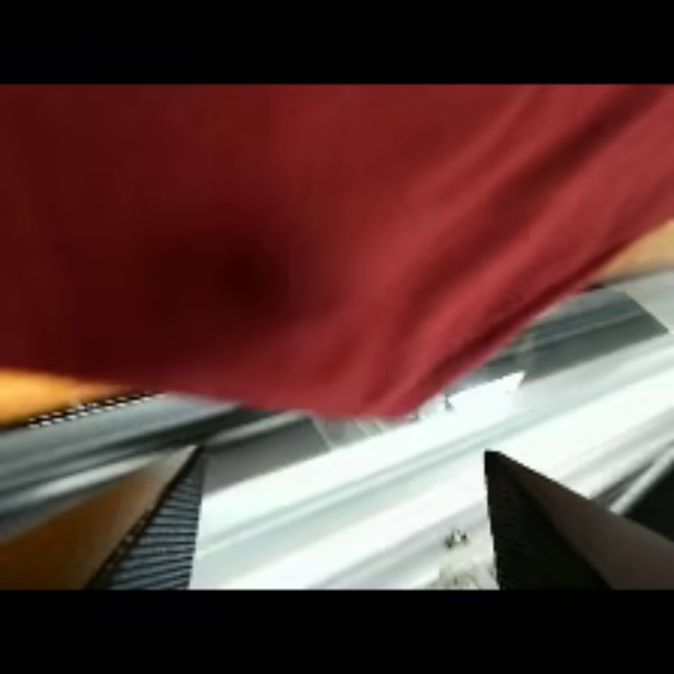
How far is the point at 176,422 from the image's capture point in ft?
0.574

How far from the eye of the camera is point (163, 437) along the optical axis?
17.6cm
